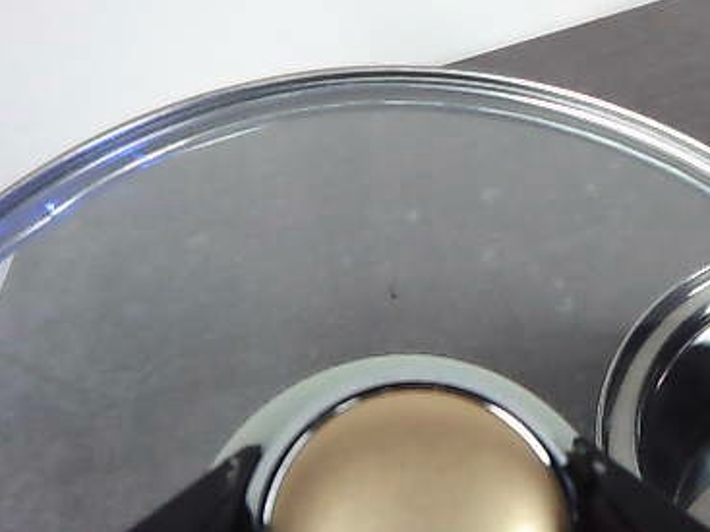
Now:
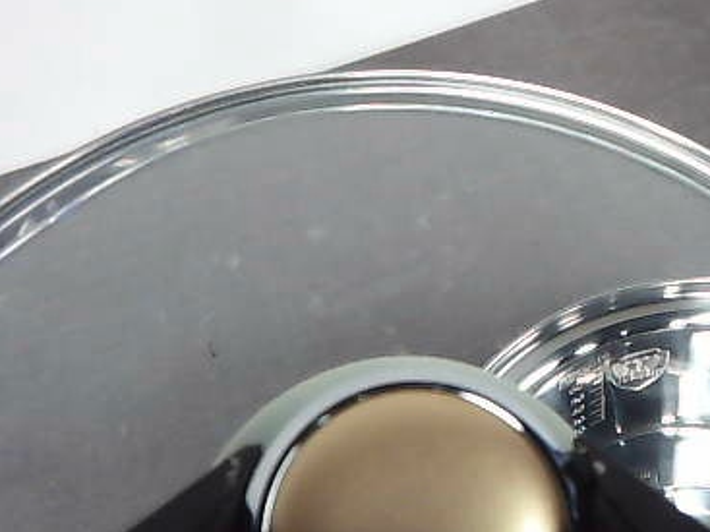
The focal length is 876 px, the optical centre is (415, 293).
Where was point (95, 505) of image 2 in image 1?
hidden
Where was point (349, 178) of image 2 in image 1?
[523, 144]
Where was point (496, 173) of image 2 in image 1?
hidden
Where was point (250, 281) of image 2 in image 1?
[428, 232]
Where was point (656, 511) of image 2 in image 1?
on the gripper
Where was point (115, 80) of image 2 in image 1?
[312, 48]
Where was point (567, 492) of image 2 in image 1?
on the gripper
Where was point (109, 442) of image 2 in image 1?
[299, 363]
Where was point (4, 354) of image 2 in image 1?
[208, 285]
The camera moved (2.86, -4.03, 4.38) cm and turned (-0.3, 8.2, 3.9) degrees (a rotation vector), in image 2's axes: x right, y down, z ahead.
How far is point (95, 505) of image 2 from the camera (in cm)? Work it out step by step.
Same point in image 1: hidden, so can't triangulate
Depth: about 53.6 cm
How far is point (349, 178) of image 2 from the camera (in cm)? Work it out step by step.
Same point in image 1: (523, 144)
Lens distortion: small
Corrected for the turn = (523, 144) rotated by (0.3, -8.2, -3.9) degrees = (387, 138)
Shift in y = 138 - 178 = -40 px
Pixels from centre = 138 - 293 = -155 px
Depth = (focal length * move down - pixels from centre * move ahead) / shift = (876 * (-4.03) - (-155) * 4.38) / (-40) = (-3530.28 - (-678.9)) / (-40) = -2851.38 / (-40) = 71.3 cm
